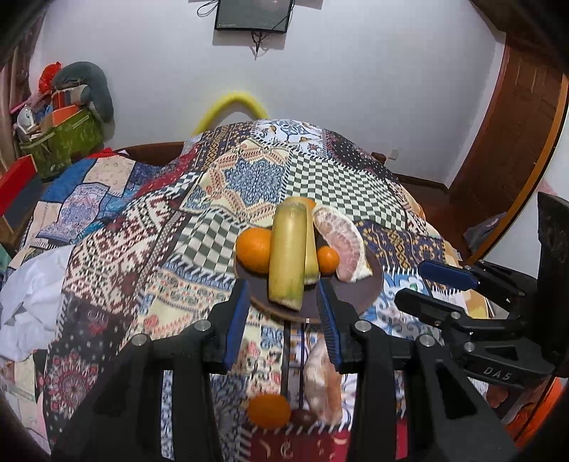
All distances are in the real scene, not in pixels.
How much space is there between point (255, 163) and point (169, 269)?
305 millimetres

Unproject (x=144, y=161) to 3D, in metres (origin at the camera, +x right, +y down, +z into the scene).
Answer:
(-0.555, -0.267, 0.703)

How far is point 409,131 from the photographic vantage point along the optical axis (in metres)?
1.422

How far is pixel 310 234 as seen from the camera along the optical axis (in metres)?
0.264

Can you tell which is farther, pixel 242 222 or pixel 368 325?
pixel 242 222

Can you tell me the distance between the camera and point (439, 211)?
1.615 m

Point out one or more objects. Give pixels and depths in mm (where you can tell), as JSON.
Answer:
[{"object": "small dark brown fruit", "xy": [302, 418]}, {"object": "peeled pomelo wedge", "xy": [341, 245], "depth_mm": 282}, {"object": "dark round plate", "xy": [359, 295], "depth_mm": 242}]

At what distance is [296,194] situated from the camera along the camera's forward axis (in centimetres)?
41.3

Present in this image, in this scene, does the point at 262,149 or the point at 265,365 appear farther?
the point at 262,149

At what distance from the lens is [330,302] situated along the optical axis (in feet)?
0.309

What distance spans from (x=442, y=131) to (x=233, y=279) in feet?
6.805

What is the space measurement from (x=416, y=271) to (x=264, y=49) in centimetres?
130.3

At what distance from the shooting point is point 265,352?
0.637ft

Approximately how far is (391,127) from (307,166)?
134.3 centimetres

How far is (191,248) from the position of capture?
252 mm

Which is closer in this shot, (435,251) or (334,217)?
(334,217)

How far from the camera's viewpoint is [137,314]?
17.3 cm

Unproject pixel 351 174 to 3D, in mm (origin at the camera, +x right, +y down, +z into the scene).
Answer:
(162, -133, 504)
